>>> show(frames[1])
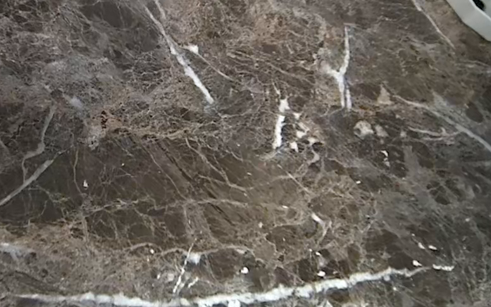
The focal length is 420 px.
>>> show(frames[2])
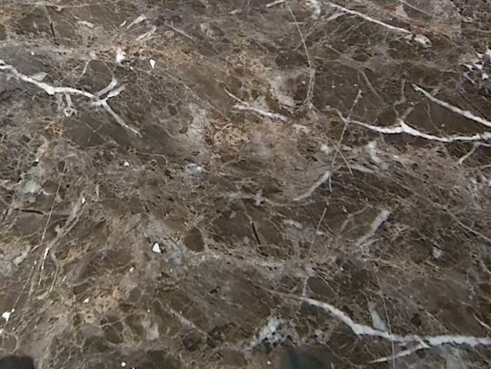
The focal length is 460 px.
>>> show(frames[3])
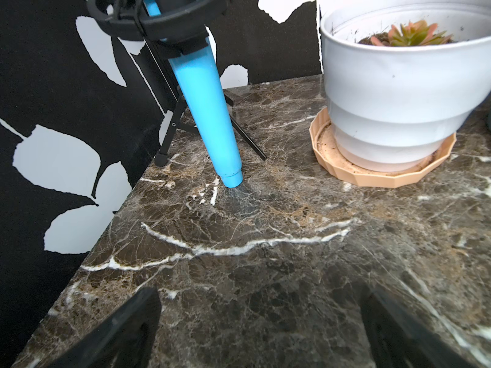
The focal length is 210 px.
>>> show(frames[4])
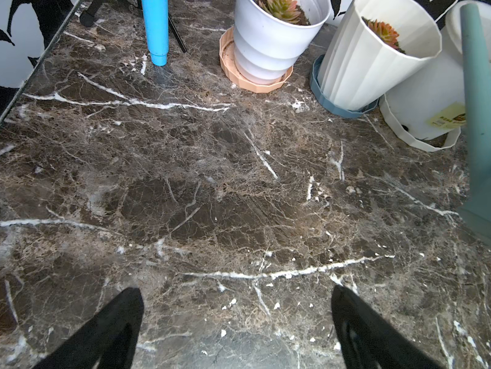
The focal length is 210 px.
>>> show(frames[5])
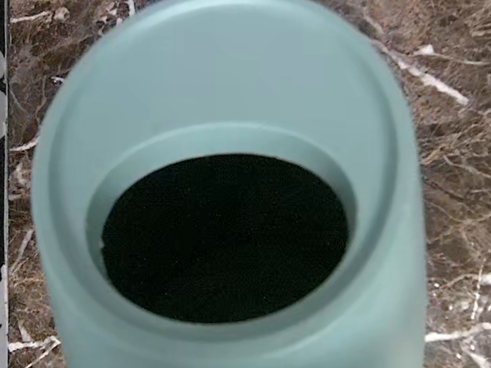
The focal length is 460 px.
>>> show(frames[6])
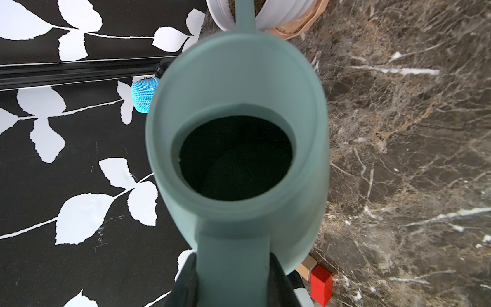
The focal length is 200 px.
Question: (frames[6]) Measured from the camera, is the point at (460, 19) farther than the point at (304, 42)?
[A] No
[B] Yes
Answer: [A] No

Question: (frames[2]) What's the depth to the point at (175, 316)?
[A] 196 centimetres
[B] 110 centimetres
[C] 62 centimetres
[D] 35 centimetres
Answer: [D] 35 centimetres

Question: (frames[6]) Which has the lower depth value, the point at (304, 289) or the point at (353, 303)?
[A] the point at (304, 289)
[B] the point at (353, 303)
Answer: [B] the point at (353, 303)

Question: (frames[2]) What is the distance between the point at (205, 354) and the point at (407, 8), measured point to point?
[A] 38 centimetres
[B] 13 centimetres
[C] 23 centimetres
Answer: [A] 38 centimetres

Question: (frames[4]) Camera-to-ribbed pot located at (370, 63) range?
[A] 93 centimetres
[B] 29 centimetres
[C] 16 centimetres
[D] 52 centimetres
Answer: [B] 29 centimetres

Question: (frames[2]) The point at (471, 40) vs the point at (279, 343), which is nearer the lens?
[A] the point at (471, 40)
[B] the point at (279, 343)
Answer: [B] the point at (279, 343)

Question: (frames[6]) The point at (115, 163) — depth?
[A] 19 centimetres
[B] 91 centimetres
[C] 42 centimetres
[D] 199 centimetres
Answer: [C] 42 centimetres

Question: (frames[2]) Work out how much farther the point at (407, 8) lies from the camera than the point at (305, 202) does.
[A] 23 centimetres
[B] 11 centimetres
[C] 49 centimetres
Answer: [B] 11 centimetres

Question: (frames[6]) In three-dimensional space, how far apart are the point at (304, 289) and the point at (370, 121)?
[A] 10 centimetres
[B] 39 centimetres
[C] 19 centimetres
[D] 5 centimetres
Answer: [B] 39 centimetres

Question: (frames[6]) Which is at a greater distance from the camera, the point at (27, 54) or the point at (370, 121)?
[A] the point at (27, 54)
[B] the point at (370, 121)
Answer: [A] the point at (27, 54)

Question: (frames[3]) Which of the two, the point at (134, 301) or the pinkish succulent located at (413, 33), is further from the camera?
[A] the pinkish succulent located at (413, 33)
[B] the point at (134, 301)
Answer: [A] the pinkish succulent located at (413, 33)

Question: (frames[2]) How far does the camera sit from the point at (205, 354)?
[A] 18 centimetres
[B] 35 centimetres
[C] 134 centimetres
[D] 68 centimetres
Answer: [B] 35 centimetres

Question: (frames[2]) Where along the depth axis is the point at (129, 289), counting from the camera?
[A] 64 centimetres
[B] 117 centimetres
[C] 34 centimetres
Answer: [C] 34 centimetres

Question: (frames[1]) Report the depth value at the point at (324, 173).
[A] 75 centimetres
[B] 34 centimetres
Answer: [B] 34 centimetres

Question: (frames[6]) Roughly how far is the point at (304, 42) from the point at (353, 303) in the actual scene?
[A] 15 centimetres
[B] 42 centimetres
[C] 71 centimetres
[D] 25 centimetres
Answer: [B] 42 centimetres

